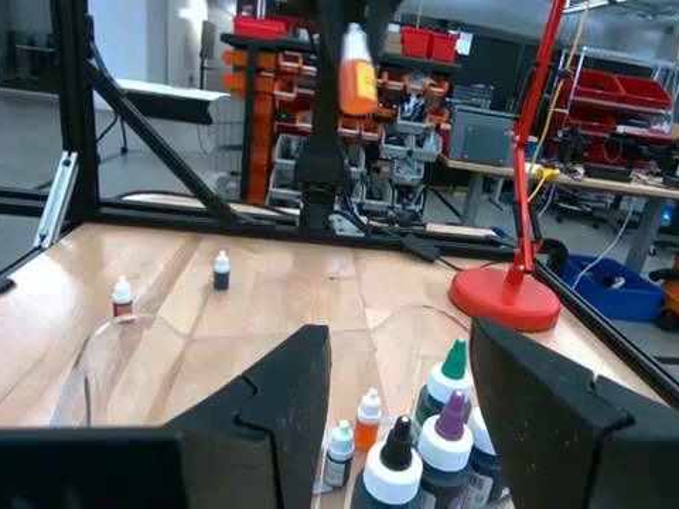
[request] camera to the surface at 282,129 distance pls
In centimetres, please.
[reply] Depth: 243 centimetres.
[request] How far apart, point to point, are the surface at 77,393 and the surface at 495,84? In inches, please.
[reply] They're about 151 inches apart.
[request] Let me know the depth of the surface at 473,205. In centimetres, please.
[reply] That's 260 centimetres.
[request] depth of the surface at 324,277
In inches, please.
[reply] Somewhere near 25 inches.
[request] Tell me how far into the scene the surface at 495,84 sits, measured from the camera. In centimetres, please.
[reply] About 360 centimetres from the camera.
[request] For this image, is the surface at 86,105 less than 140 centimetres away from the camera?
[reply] Yes.
